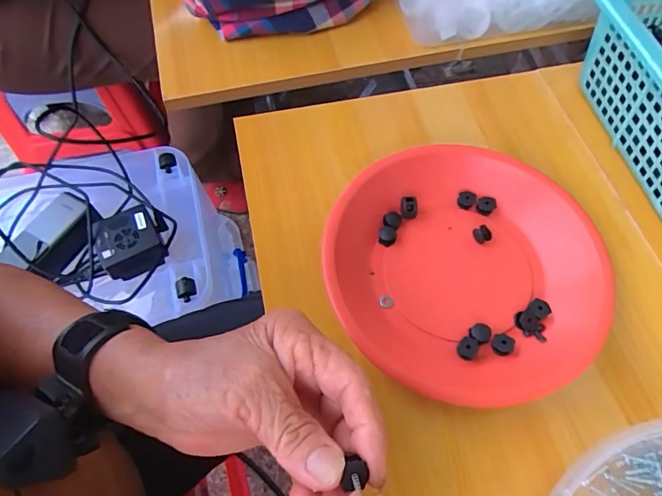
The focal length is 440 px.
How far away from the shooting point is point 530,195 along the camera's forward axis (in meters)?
0.33

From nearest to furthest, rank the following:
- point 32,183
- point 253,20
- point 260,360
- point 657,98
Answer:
point 260,360
point 657,98
point 253,20
point 32,183

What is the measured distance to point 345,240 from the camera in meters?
0.32

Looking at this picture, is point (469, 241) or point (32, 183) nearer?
point (469, 241)

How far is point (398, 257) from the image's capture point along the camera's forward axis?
338mm

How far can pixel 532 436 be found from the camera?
0.901 ft

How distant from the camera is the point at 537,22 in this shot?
44.6 cm

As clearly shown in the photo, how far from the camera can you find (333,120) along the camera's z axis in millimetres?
396

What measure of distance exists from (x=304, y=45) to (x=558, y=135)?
0.26 meters

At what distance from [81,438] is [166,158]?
498mm

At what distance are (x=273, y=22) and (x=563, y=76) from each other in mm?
292

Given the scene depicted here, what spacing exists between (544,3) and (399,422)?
0.41 m

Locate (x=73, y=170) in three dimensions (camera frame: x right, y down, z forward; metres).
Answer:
(-0.369, -0.111, 0.631)

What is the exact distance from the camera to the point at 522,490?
263 millimetres

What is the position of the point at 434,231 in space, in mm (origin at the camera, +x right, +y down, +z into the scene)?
(82, -13, 346)

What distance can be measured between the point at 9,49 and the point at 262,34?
35.5 cm

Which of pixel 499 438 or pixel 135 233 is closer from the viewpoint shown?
pixel 499 438

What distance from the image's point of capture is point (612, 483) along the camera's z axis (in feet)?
0.85

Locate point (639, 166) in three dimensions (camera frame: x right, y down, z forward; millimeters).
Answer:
(246, -65, 351)

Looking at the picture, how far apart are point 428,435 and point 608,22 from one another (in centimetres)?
33.7

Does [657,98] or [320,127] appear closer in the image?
[657,98]

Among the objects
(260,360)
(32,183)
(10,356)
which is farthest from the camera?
(32,183)

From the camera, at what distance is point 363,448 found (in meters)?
0.19
